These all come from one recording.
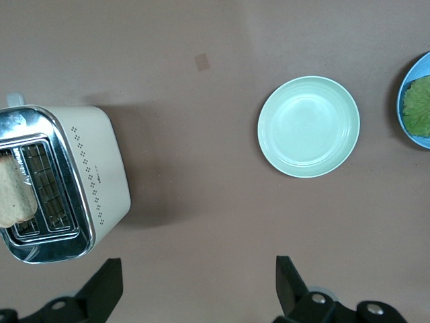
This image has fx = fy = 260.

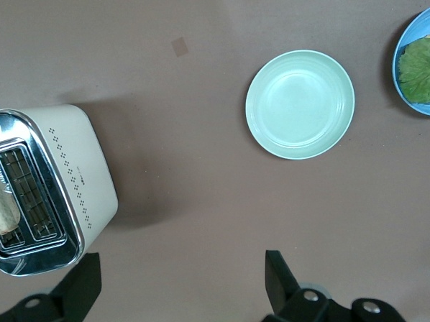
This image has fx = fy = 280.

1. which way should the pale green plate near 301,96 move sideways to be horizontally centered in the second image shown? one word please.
left
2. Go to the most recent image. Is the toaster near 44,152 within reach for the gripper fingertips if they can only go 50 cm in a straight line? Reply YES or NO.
YES
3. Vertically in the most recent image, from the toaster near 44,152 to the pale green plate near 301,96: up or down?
up
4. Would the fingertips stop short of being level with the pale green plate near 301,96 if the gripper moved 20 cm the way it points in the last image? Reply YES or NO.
YES
